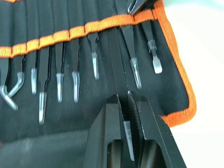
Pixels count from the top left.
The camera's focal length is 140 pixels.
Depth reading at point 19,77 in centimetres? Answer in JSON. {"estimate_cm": 12.6}
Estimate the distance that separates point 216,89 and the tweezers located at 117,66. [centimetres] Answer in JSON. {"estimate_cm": 8.0}
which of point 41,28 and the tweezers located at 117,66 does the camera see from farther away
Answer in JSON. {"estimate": "point 41,28"}
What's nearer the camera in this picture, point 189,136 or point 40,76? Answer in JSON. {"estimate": "point 189,136"}
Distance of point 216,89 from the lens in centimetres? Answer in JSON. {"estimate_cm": 10.6}
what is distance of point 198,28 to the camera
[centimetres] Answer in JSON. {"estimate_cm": 12.0}
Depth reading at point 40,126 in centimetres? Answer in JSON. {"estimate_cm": 11.5}
